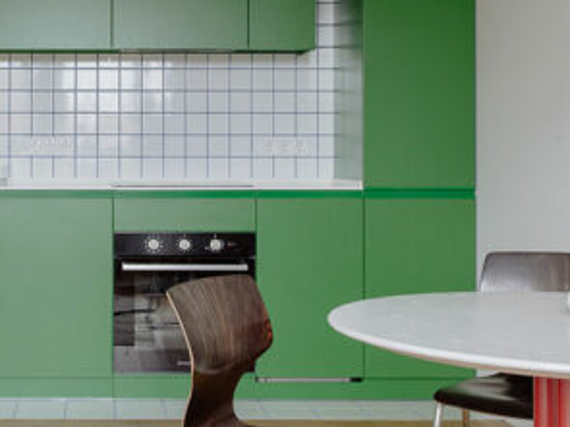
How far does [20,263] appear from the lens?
4200mm

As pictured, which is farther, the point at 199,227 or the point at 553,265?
the point at 199,227

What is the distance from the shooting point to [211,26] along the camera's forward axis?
14.5ft

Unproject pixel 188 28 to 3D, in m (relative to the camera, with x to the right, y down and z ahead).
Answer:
(-0.43, -0.82, 4.38)

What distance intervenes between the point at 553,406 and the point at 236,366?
2.13 ft

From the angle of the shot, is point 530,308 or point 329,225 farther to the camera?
point 329,225

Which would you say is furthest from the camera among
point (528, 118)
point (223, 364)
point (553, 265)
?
point (528, 118)

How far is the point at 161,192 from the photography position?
427 centimetres

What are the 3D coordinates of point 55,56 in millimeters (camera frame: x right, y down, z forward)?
(-1091, -743, 4627)

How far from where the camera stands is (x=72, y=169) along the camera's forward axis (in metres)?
4.68

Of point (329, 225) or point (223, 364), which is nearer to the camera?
point (223, 364)

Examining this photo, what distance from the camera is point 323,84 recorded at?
4878 millimetres

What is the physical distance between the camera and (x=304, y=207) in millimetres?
4368

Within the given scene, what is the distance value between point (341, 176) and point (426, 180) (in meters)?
0.50

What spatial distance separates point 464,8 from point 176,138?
1435 millimetres

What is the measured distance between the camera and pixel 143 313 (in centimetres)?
432

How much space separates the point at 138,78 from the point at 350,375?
5.50 feet

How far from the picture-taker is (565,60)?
11.8 feet

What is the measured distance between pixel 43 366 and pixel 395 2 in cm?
217

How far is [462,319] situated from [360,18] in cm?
250

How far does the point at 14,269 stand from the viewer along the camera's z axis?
13.8ft

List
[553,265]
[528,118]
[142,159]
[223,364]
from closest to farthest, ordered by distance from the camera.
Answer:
[223,364] < [553,265] < [528,118] < [142,159]

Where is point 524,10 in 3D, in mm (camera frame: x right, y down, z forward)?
(897, -775, 3911)
